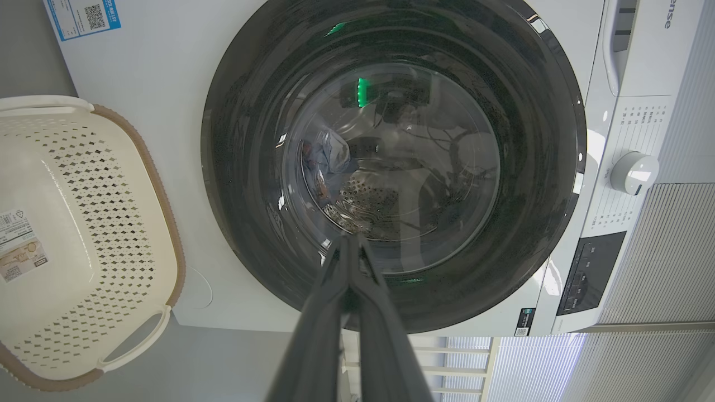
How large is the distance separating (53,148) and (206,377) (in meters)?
0.579

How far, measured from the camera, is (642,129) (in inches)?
12.04

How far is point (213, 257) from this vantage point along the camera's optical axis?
0.441 metres

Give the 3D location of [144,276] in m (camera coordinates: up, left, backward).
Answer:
(-0.119, 0.311, -0.393)

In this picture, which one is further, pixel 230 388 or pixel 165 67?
pixel 230 388

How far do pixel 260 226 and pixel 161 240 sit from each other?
0.158 metres

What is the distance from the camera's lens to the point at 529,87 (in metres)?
0.262

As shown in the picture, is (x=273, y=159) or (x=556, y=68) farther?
(x=273, y=159)

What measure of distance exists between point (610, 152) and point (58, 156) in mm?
694

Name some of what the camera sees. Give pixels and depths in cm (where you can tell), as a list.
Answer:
- clothes (327,159)
- white dial (634,173): 31.6 cm
- basket (73,224): 36.6 cm
- washing machine (156,83): 33.7 cm

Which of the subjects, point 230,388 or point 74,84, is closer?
point 74,84

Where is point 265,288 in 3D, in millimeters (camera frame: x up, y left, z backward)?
(-157, 151, -455)

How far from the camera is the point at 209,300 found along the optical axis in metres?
0.481

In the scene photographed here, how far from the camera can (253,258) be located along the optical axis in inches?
14.75

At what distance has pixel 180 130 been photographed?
1.174 feet

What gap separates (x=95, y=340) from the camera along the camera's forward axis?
0.314m

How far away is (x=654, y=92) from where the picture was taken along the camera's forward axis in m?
0.289

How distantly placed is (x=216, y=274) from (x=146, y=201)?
0.527ft
